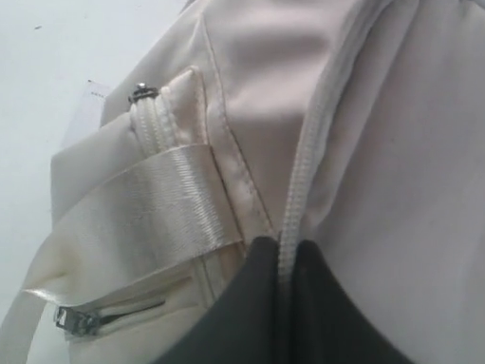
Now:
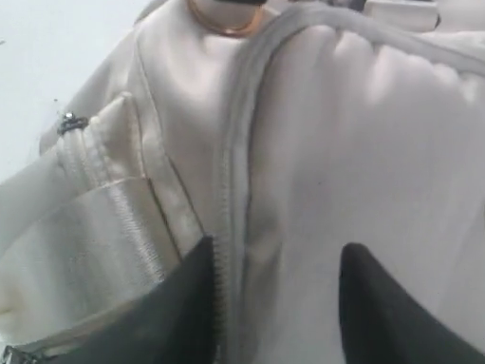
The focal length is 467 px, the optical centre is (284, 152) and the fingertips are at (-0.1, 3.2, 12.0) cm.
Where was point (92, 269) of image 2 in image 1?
[156, 227]
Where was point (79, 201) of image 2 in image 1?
[148, 162]
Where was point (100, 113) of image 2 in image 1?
[169, 84]
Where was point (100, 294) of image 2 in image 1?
[162, 251]
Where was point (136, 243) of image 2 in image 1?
[198, 204]
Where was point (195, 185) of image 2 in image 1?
[253, 154]
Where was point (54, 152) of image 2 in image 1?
[126, 118]
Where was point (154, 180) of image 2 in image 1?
[215, 147]
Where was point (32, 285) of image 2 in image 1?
[93, 245]
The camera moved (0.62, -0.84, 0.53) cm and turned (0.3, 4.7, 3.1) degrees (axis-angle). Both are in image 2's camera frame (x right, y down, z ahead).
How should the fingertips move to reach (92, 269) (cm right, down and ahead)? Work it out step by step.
Same point in image 1: (156, 227)
Lens distortion: small
Without the rotation = (156, 227) rotated by (-0.3, -4.7, -3.1) degrees = (118, 240)
Parallax in y = 240 - 269 = -29 px
Pixels from centre = 240 - 152 = 88 px
Depth = (focal length · move down - pixels from centre · move ahead) / parallax = (467 · (-0.84) - 88 · 0.53) / (-29) = (-392.28 - 46.64) / (-29) = -438.92 / (-29) = 15.1 cm
Right of the camera = (x - centre x) · depth / focal length = (92 - 284) · 15.1 / 467 = -6.2 cm
Down from the camera = (y - centre y) · depth / focal length = (269 - 152) · 15.1 / 467 = 3.8 cm
Offset = (right, down, depth) - fingertips = (-6.2, 3.8, 15.1) - (-0.1, 3.2, 12.0) = (-6.1, 0.6, 3.1) cm
If I closed now, would that point be between the fingertips? no
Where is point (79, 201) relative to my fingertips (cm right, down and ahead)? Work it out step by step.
Same point in image 1: (148, 162)
Lens distortion: small
Without the rotation = (148, 162) rotated by (-0.3, -4.7, -3.1) degrees = (106, 173)
Parallax in y = 173 - 201 = -28 px
Pixels from centre = 173 - 152 = 21 px
Depth = (focal length · move down - pixels from centre · move ahead) / parallax = (467 · (-0.84) - 21 · 0.53) / (-28) = (-392.28 - 11.13) / (-28) = -403.41 / (-28) = 14.4 cm
Right of the camera = (x - centre x) · depth / focal length = (79 - 284) · 14.4 / 467 = -6.3 cm
Down from the camera = (y - centre y) · depth / focal length = (201 - 152) · 14.4 / 467 = 1.5 cm
Offset = (right, down, depth) - fingertips = (-6.3, 1.5, 14.4) - (-0.1, 3.2, 12.0) = (-6.2, -1.7, 2.4) cm
If I closed now, would that point be between the fingertips? no
